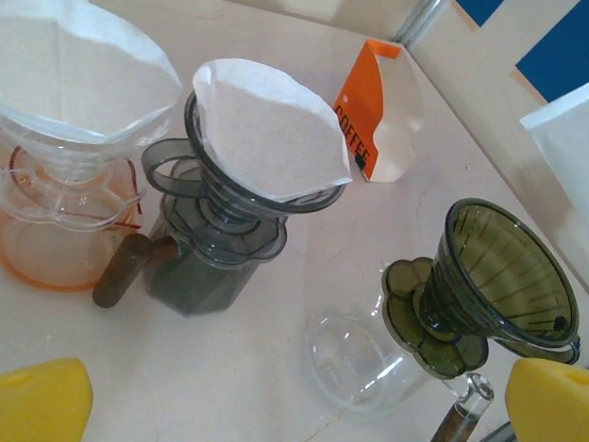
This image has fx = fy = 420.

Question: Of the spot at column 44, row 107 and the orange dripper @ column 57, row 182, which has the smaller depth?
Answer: spot at column 44, row 107

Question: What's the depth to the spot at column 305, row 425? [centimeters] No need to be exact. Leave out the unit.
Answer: 34

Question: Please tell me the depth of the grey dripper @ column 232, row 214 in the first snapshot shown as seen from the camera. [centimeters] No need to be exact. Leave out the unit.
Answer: 26

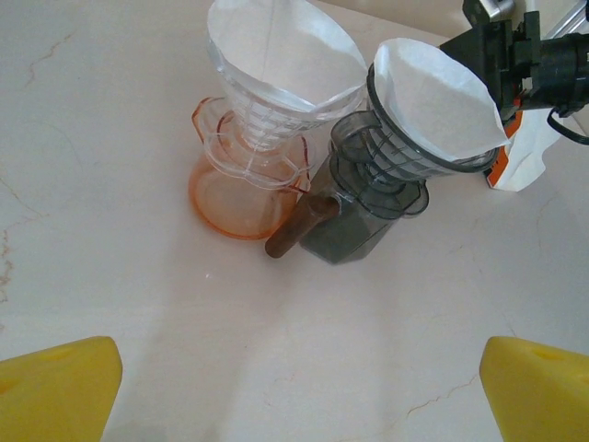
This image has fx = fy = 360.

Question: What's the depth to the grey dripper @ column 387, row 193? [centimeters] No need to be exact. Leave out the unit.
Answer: 28

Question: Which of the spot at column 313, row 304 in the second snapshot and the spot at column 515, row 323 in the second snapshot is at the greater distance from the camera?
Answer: spot at column 515, row 323 in the second snapshot

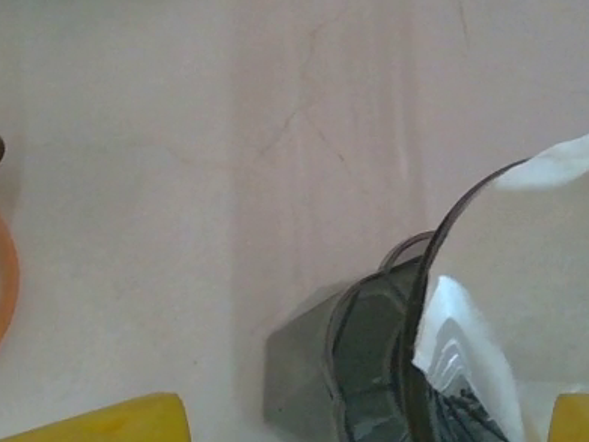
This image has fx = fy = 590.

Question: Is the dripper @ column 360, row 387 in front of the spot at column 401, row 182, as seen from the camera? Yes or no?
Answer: Yes

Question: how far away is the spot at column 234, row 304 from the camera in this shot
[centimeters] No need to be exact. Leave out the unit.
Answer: 29

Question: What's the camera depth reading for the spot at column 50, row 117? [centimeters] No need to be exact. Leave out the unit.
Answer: 29

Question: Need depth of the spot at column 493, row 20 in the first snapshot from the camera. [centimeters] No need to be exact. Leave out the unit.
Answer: 81

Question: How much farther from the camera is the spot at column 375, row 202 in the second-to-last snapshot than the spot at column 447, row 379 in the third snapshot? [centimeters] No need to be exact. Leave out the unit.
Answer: 16

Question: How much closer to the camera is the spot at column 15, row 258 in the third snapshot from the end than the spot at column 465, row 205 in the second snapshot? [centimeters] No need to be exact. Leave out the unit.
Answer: 17

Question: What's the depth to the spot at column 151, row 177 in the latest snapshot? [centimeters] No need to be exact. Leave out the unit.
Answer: 30

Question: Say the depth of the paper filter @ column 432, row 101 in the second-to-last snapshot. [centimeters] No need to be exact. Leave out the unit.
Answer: 25

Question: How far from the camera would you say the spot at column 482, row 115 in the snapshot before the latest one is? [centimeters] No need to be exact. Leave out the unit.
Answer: 25

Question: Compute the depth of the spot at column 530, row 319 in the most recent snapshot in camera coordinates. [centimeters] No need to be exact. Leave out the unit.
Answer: 13

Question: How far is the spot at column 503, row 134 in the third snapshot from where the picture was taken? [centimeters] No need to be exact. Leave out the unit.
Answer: 35

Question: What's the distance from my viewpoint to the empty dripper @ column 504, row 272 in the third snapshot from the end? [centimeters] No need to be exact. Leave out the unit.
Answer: 30

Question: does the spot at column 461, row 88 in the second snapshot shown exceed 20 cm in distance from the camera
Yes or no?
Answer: Yes

